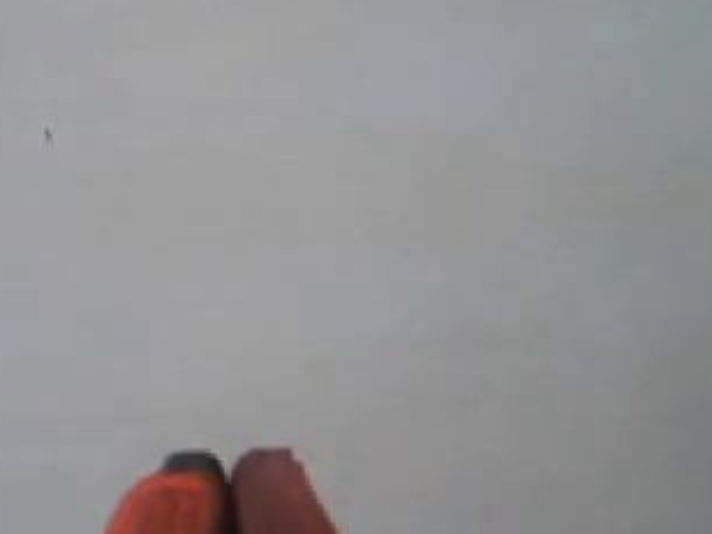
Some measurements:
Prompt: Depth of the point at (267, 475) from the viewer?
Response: Around 0.110 m.

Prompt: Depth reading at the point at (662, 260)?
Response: Around 0.315 m.

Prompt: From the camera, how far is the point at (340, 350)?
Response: Around 0.300 m.

